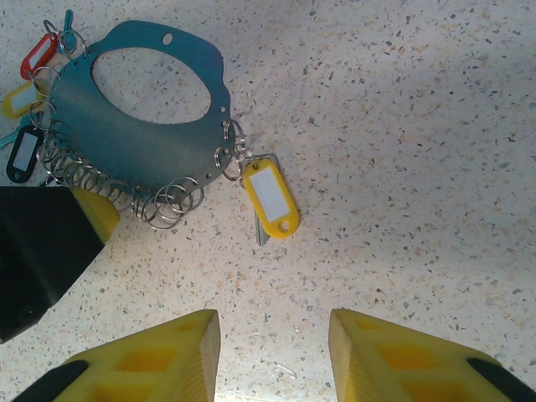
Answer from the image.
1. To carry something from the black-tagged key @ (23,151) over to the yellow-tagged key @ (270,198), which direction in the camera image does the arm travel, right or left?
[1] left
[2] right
2
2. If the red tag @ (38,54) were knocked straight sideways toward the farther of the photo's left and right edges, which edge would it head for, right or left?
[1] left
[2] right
2
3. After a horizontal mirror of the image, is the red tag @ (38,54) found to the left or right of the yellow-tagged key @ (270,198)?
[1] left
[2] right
2
